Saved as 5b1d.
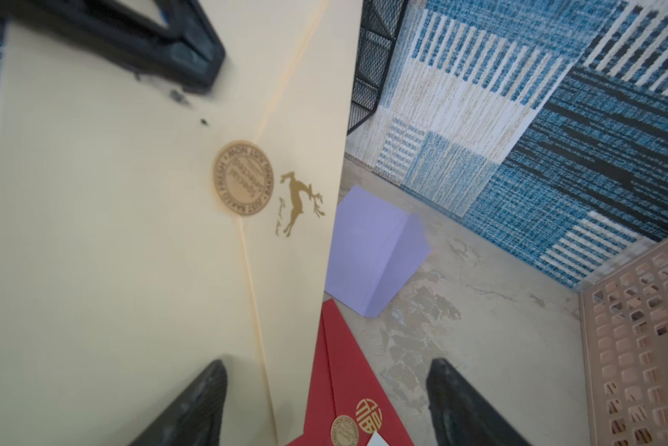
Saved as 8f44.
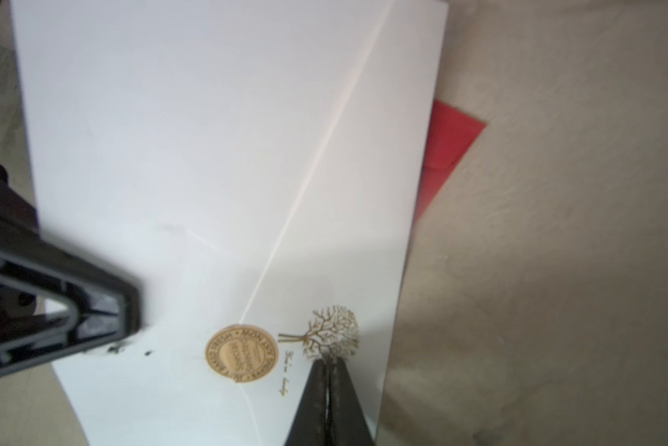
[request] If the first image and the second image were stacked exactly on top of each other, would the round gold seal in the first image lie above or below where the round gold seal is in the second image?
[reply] above
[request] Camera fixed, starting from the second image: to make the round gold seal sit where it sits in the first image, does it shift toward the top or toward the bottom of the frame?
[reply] toward the top
